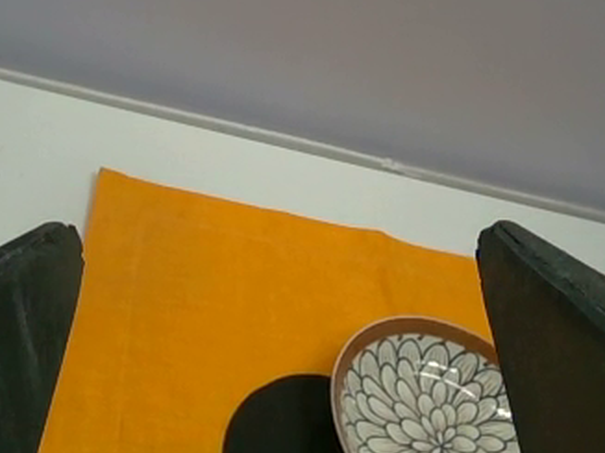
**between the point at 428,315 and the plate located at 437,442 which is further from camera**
I think the point at 428,315.

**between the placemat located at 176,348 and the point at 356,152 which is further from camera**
I think the point at 356,152.

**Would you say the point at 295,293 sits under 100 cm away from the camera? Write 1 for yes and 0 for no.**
1

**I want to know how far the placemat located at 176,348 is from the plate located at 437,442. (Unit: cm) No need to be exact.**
Straight line: 21 cm.

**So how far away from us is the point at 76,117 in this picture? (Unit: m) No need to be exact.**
Depth: 0.72 m.

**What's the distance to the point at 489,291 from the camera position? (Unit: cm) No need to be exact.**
It's 15 cm away.

